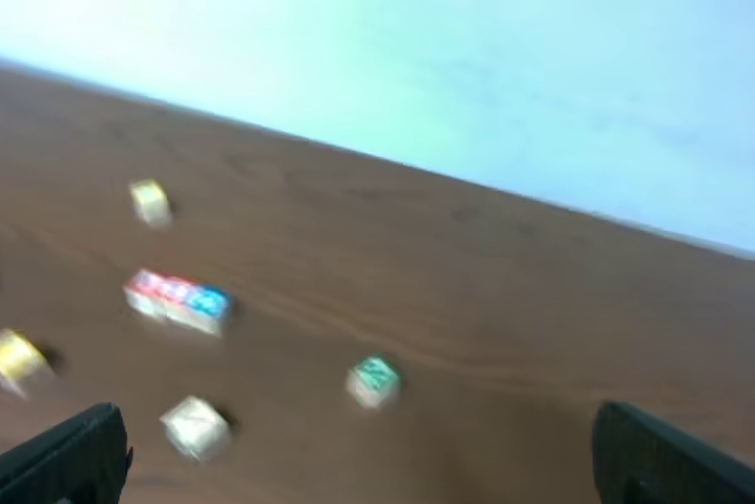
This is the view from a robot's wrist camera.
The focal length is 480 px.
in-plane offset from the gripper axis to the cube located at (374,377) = right by 0.018 metres / down by 0.199 metres
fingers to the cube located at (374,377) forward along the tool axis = 0.276 metres
